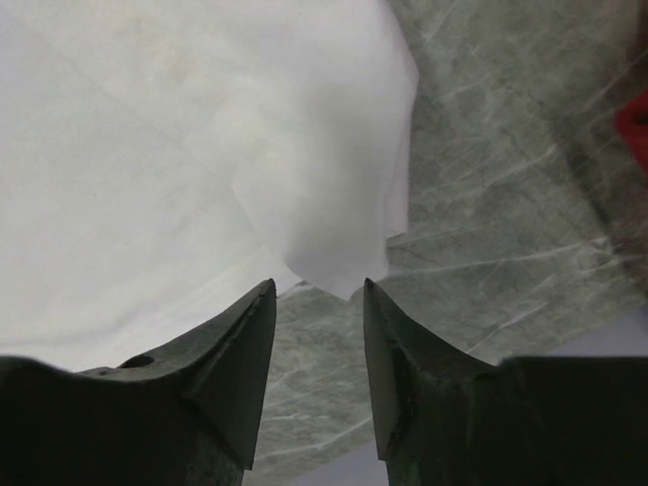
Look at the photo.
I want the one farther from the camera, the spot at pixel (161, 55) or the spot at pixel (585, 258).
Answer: The spot at pixel (585, 258).
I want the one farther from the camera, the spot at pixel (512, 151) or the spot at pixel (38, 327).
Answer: The spot at pixel (38, 327).
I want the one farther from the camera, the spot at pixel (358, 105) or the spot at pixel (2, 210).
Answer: The spot at pixel (2, 210).
